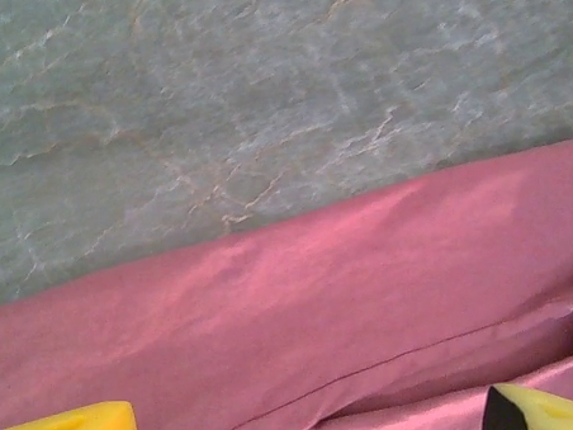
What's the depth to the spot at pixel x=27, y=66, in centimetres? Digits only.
22.8

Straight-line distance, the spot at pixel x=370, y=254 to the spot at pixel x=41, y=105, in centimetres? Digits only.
16.9

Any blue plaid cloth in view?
no

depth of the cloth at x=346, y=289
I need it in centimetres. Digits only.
24.4

